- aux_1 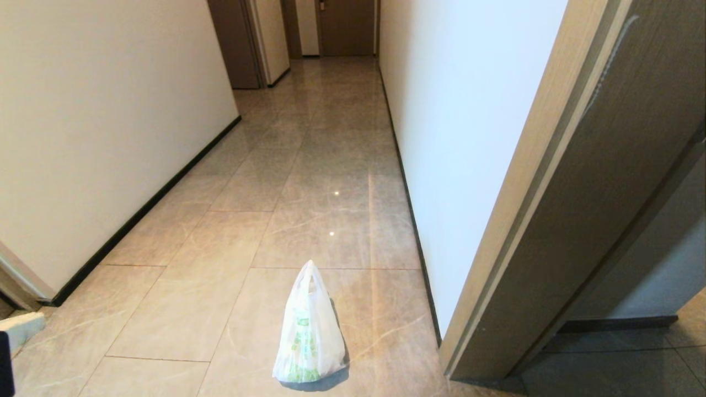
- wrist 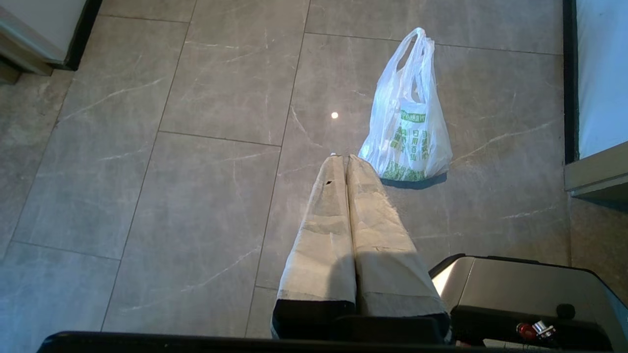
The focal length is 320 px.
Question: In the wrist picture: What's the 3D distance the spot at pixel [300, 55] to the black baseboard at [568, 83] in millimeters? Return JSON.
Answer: {"estimate_mm": 809}

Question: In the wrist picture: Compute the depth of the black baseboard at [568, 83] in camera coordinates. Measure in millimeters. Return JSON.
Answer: {"estimate_mm": 919}

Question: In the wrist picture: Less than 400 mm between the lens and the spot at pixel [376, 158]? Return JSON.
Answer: {"estimate": false}

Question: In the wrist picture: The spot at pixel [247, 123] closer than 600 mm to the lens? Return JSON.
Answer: {"estimate": false}

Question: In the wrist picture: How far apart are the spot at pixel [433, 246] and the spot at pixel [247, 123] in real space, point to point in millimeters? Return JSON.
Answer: {"estimate_mm": 655}

